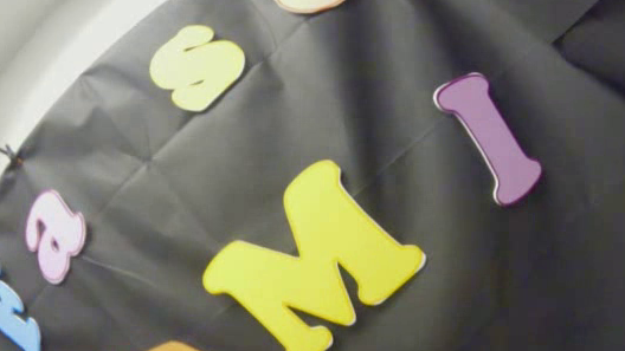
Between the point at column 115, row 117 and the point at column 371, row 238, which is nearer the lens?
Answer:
The point at column 371, row 238.
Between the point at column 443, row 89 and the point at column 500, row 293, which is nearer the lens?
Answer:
The point at column 500, row 293.
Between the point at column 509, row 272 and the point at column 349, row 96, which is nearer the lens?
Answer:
The point at column 509, row 272.
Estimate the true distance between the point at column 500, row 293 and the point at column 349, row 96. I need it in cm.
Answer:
Approx. 56.0 cm.
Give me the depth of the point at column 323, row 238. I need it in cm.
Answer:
Approx. 70.4 cm.
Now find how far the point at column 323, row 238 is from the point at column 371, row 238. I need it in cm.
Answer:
Approx. 9.0 cm.
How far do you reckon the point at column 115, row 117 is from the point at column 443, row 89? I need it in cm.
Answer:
Approx. 75.2 cm.
